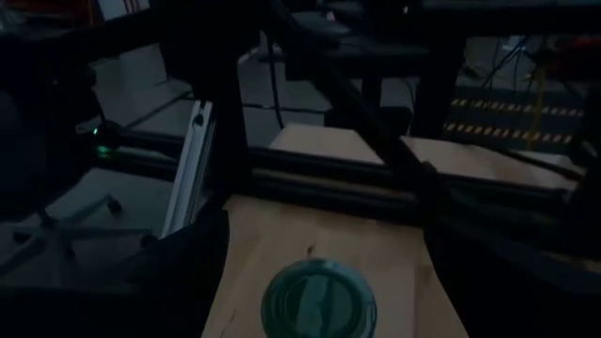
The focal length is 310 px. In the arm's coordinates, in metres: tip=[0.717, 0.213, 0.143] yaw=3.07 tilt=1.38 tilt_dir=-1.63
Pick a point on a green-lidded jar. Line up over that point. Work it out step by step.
Green-lidded jar: pixel (317, 305)
Going straight down, the gripper lands at: (333, 278)
Error right in the picture ≈ -0.006 m
Error up in the picture ≈ -0.011 m
Picture right, in the arm's axes = (cos(yaw), sin(yaw)) = (cos(3.07), sin(3.07)) = (-0.997, 0.072)
Picture up, in the arm's axes = (-sin(yaw), cos(yaw)) = (-0.072, -0.997)
Move = error right × picture right + error up × picture up = -0.006 × (-0.997, 0.072) + (-0.011) × (-0.072, -0.997) = (0.007, 0.011) m
Goal = tip + move = (0.717, 0.213) + (0.007, 0.011) = (0.724, 0.224) m
Length of the move = √(0.007² + 0.011²) = 0.013 m
Lined up to begin with (within 0.02 m)? 0.013 < 0.02, so yes
